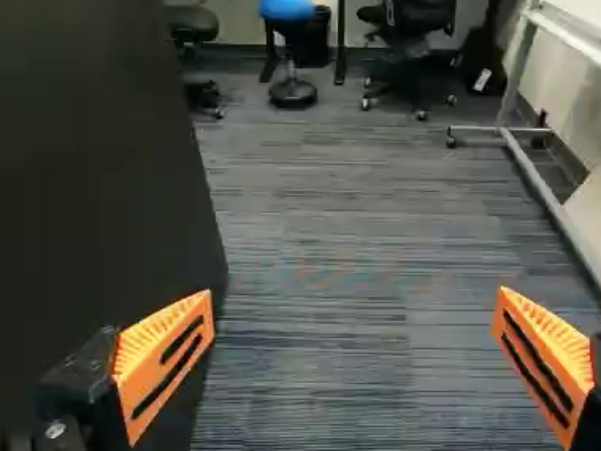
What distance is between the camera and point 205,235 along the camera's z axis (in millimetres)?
1102

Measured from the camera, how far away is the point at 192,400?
3.297 feet

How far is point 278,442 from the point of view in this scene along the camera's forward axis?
3.207 feet

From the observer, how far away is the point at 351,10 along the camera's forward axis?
2886 mm

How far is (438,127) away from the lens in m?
2.18

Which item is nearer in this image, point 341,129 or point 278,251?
point 278,251

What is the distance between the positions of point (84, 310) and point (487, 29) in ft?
10.32

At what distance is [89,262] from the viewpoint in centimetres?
54.2

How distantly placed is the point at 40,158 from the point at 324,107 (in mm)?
2184

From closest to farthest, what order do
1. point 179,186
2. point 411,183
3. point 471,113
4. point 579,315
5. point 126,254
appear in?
point 126,254
point 179,186
point 579,315
point 411,183
point 471,113

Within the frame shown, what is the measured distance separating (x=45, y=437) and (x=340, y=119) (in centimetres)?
233.7

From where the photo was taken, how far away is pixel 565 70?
179.1cm

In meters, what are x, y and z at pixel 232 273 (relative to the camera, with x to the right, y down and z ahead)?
(-0.242, 0.172, 1.409)

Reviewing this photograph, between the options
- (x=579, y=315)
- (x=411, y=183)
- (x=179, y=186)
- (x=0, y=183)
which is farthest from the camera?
(x=411, y=183)

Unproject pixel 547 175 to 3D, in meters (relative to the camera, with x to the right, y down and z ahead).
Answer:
(1.233, -0.250, 1.750)

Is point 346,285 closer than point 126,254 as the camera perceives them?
No

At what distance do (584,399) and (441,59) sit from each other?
338.2 centimetres

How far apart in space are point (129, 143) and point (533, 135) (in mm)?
2024

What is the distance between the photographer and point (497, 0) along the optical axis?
254.4 cm

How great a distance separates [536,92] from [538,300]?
1486 millimetres

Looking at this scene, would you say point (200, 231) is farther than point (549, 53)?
No

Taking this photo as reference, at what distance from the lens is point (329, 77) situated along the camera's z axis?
9.356 feet

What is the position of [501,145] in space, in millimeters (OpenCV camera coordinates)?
(1125, -450, 1989)
